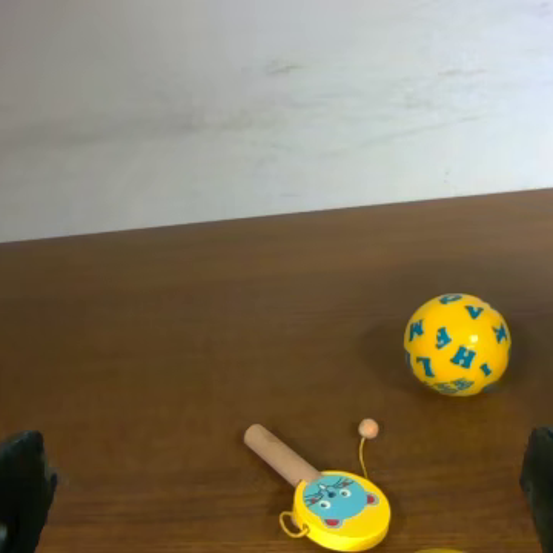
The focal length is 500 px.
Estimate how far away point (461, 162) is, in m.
0.609
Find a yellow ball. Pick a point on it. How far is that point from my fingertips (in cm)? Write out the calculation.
Where the fingertips would meet: at (288, 454), depth ≈ 9.5 cm
Yellow ball: at (455, 340), depth ≈ 31.4 cm
Forward = object depth - fingertip depth = 31.4 - 9.5 = 21.9 cm
Right of the fingertips ≈ 10.3 cm
Down from the fingertips ≈ 0.6 cm
Distance = √(forward² + right² + down²) = √(21.9² + 10.3² + 0.6²) = 24.2 cm
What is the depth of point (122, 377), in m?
0.402
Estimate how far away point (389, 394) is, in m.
0.349
